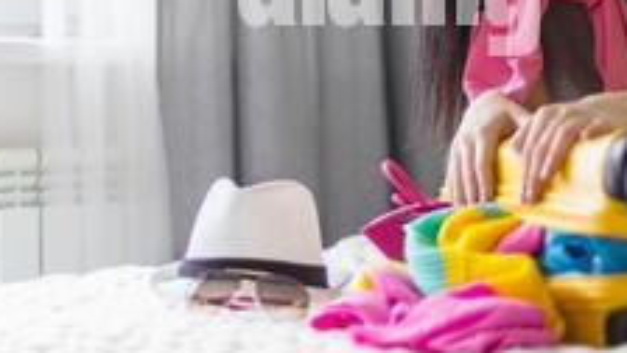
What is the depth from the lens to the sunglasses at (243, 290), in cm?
148.6
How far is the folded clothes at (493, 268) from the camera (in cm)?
127.5
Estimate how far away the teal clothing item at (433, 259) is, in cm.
132.4
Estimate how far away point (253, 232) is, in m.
1.50
